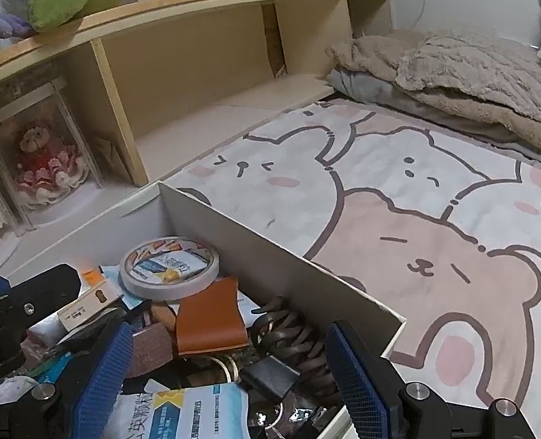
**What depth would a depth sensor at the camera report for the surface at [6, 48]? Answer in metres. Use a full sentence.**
The picture puts the surface at [6, 48] at a depth of 0.271m.

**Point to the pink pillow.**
I don't see a pink pillow.

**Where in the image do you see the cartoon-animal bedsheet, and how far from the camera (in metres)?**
[417, 212], 0.448m

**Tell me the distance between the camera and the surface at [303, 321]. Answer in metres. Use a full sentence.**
The surface at [303, 321] is at a depth of 0.246m.

